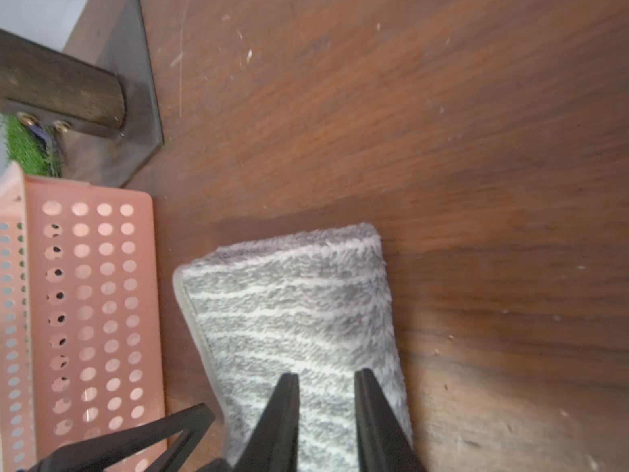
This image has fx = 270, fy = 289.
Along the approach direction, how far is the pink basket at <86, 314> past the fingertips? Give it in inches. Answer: ~3.7 in
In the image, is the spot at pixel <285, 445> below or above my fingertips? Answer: Below
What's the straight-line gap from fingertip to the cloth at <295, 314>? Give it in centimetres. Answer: ~3.3 cm
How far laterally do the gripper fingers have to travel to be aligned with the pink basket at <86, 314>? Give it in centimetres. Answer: Left 17.4 cm
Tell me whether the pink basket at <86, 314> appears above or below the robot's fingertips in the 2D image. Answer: Above
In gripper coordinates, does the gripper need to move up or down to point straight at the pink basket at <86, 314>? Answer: Down
